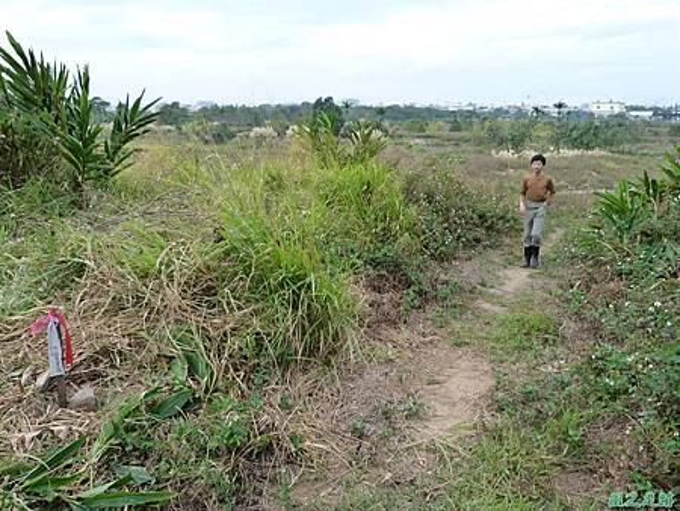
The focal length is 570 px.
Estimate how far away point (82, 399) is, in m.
2.920
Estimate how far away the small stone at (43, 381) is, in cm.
298.4
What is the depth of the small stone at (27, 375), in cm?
307.4
